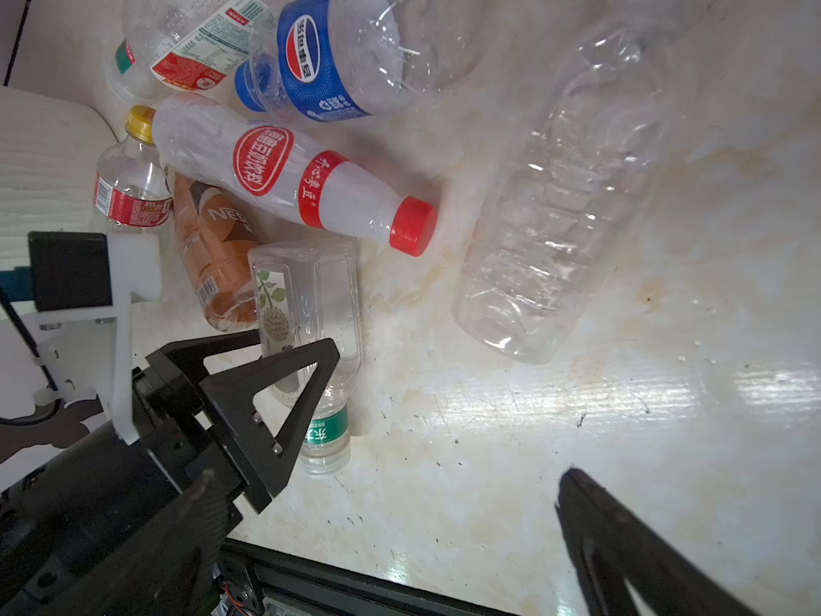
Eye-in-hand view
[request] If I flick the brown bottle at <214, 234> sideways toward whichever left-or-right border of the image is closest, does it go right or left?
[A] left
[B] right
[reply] [A] left
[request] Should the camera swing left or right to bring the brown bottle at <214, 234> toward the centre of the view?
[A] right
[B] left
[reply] [B] left
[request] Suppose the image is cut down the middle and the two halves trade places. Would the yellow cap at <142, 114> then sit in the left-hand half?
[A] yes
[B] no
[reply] [B] no
